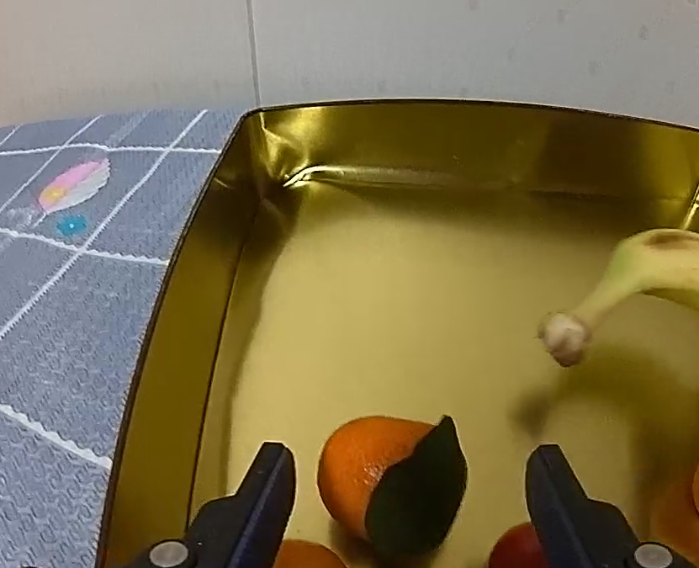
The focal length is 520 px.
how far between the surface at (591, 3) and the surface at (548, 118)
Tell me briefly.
Straight-line distance, the surface at (591, 3) to the surface at (548, 118): 138 mm.
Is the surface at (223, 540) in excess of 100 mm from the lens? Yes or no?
No
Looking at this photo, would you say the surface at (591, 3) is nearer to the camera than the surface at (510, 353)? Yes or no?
No
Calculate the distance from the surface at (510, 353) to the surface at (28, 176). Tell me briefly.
The straight-line distance between the surface at (510, 353) and the surface at (28, 176) is 344 mm.
